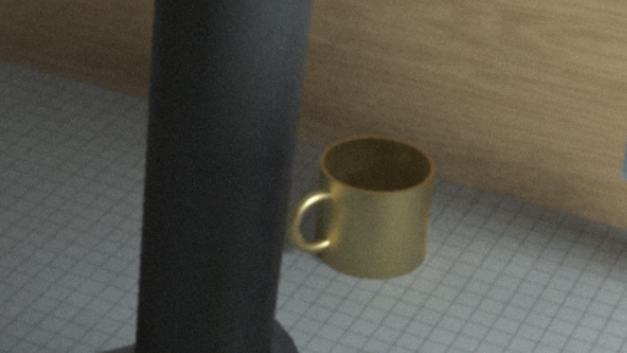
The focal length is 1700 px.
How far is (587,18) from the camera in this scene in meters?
1.41

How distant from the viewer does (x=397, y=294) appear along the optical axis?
134.0 cm

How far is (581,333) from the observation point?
4.294 feet

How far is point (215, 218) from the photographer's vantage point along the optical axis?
2.740 feet

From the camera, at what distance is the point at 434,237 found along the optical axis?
141.6cm

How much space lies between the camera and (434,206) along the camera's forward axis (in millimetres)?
1458
